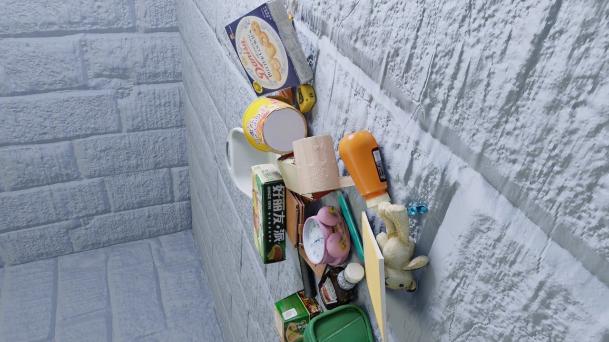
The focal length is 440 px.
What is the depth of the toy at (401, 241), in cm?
68.6
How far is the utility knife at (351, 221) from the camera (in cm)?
87.8
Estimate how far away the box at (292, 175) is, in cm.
96.6
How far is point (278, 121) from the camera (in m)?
0.957
